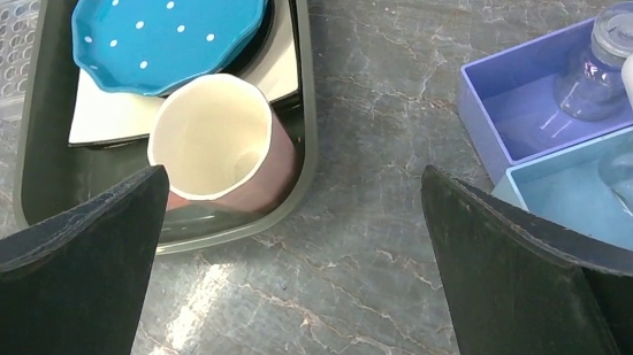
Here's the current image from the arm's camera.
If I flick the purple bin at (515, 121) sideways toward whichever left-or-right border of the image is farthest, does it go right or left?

left

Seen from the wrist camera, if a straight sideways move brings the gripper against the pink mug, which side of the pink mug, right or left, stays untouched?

left

